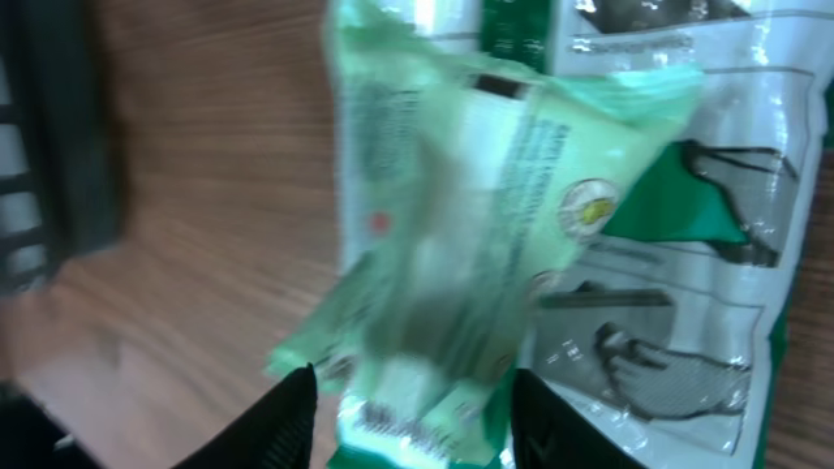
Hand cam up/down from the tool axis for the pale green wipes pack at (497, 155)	up
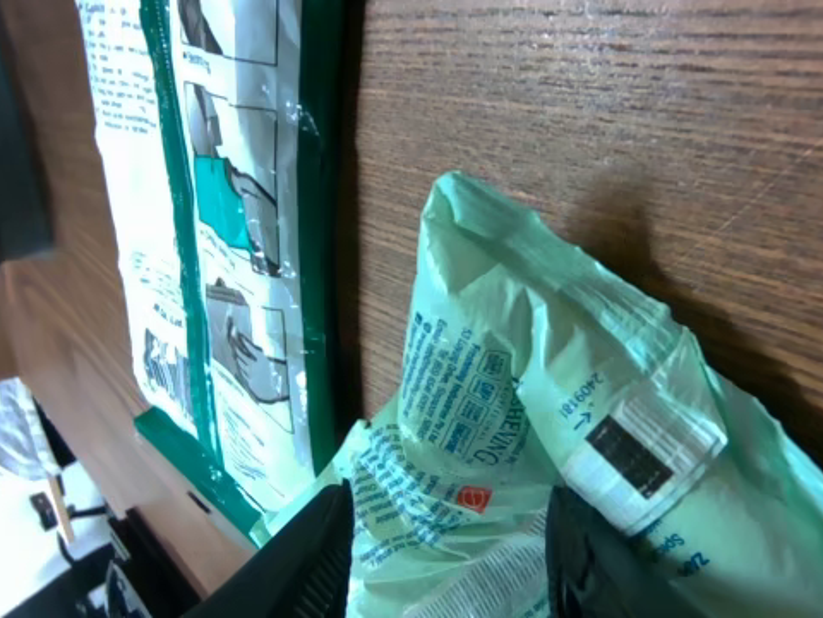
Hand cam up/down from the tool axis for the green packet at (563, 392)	up
